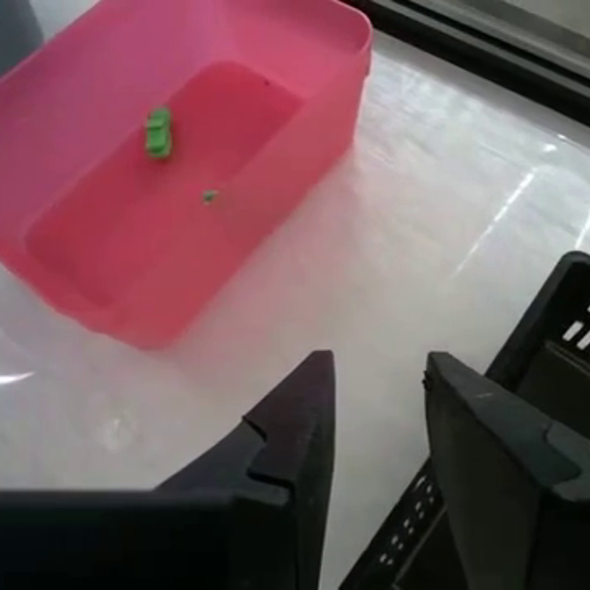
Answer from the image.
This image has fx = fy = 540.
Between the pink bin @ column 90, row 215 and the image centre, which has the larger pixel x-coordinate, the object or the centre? The centre
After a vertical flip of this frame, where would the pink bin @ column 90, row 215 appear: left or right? Left
